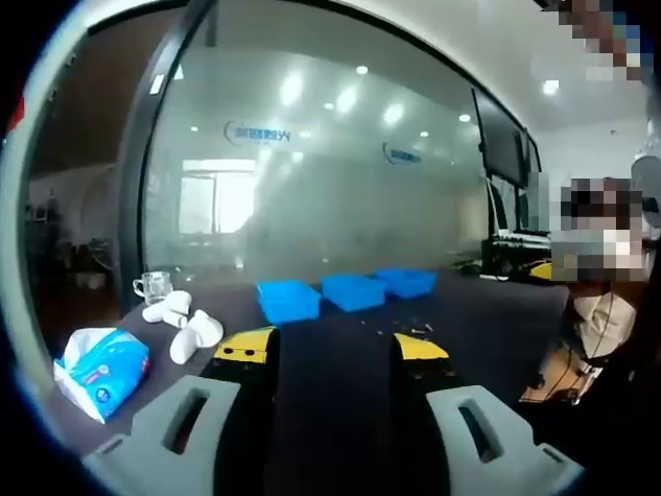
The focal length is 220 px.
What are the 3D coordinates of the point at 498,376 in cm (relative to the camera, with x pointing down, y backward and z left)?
(17.2, -19.1, -21.8)

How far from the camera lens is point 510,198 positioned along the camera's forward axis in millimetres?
1180

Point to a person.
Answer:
(599, 310)

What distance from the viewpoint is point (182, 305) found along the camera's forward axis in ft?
1.323

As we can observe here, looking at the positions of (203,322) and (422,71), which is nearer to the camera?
(203,322)

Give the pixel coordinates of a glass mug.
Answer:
(152, 287)

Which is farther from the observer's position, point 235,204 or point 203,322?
point 235,204

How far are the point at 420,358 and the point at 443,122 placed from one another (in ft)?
4.554

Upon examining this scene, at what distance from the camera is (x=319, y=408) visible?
7.80 inches

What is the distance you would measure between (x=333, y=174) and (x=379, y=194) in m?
0.213

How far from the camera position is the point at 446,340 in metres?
0.320

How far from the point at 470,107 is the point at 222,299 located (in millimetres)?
1943

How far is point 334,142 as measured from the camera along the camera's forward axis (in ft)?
2.558

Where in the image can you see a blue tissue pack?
(103,371)

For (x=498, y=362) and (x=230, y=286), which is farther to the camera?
(x=230, y=286)

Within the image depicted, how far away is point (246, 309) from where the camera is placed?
1.686 feet

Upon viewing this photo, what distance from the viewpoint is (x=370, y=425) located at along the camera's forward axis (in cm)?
16.7

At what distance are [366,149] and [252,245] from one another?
1.895 feet

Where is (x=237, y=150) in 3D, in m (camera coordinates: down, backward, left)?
(-0.324, -0.651, 0.316)

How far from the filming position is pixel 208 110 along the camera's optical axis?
59.2cm
